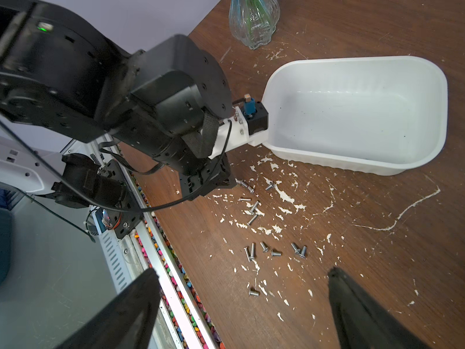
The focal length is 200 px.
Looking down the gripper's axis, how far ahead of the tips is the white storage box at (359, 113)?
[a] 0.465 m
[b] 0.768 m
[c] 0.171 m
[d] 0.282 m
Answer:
[d]
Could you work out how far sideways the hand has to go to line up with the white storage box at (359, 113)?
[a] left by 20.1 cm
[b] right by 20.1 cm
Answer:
[b]
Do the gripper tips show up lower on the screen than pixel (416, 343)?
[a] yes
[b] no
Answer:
[b]
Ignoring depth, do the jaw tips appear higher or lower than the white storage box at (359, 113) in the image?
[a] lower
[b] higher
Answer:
[a]
